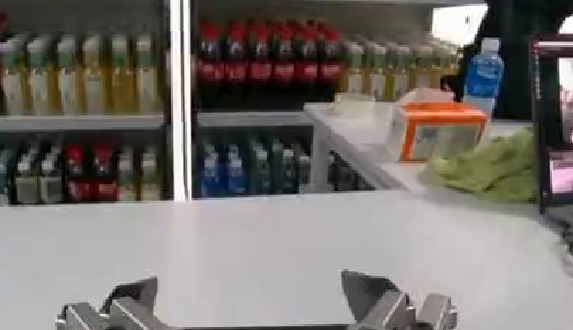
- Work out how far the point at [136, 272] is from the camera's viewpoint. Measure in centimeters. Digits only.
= 46.8
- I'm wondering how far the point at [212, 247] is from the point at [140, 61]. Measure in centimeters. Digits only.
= 91.1
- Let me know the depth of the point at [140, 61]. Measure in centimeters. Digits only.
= 128.9
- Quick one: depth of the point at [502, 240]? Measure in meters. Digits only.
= 0.606
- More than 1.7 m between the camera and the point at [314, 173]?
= no
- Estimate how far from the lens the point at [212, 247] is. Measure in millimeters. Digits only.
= 528
